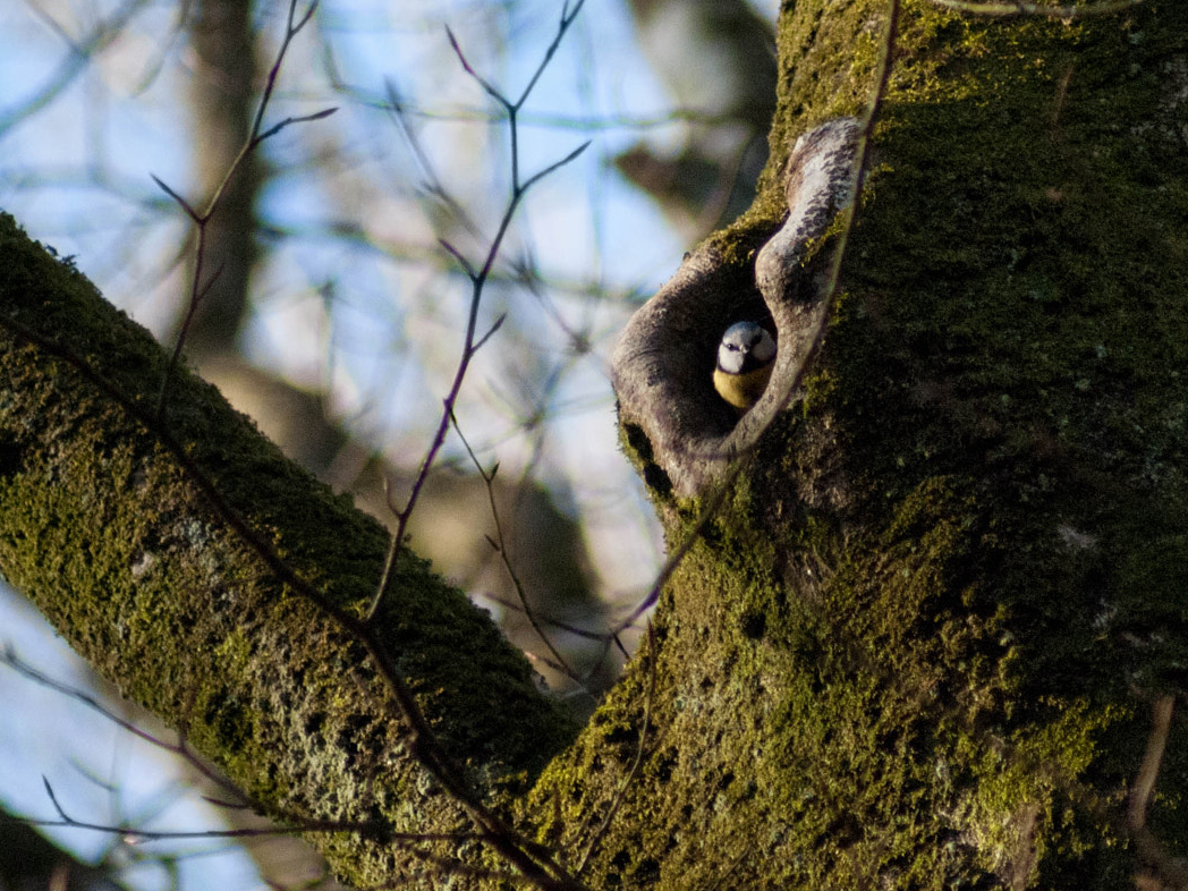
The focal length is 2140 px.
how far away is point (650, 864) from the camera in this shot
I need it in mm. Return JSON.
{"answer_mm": 752}

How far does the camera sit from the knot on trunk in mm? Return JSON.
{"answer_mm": 798}

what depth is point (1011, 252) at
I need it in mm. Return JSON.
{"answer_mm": 759}

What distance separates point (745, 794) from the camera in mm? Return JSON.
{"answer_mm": 738}

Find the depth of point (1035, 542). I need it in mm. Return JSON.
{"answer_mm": 704}

